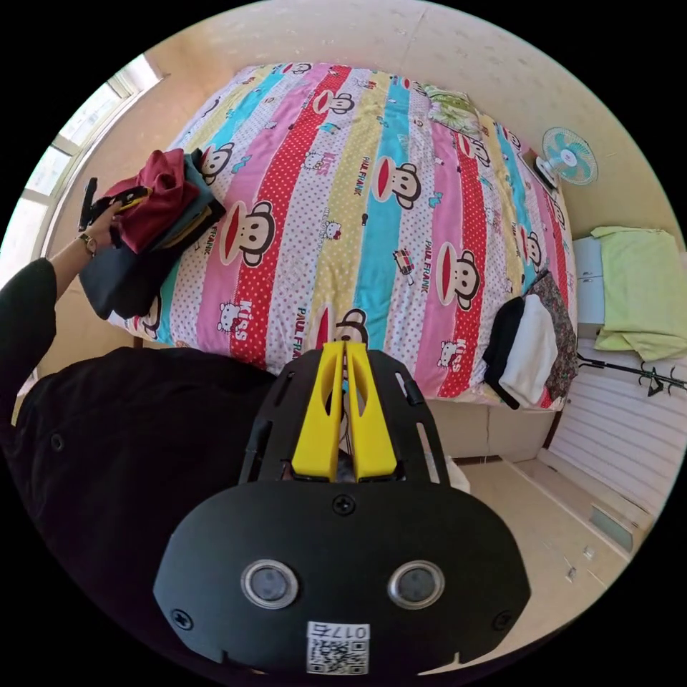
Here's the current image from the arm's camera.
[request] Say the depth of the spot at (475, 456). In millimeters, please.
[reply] Estimated at 1501 millimetres.
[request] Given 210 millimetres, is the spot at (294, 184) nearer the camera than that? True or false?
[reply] false
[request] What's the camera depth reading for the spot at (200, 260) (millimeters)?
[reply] Around 497 millimetres.
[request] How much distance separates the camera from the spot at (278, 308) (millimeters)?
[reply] I'd say 531 millimetres.
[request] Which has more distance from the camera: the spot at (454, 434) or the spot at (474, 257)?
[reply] The spot at (454, 434), I'd say.
